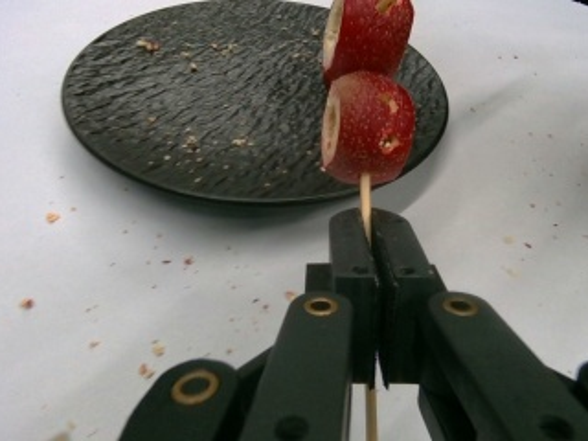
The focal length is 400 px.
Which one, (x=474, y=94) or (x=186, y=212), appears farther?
(x=474, y=94)

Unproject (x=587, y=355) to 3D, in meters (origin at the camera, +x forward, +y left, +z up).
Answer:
(0.146, -0.114, -0.053)

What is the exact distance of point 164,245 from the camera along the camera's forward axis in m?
0.175

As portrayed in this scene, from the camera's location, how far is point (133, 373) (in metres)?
0.139

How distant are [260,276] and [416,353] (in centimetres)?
9.8

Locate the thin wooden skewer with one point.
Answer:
[364,195]

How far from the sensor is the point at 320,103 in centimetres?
23.3

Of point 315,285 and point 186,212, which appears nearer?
point 315,285

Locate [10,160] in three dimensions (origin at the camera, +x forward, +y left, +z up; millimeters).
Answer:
(205, 138, 29)

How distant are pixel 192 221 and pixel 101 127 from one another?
63 millimetres

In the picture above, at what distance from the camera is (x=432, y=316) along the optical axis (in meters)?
0.066

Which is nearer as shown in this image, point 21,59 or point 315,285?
point 315,285

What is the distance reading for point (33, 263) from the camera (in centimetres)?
16.6

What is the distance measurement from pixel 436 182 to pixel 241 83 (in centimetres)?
13.0

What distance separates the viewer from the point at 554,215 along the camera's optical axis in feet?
0.642

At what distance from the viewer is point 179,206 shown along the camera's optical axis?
190 millimetres

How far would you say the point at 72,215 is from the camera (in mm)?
183
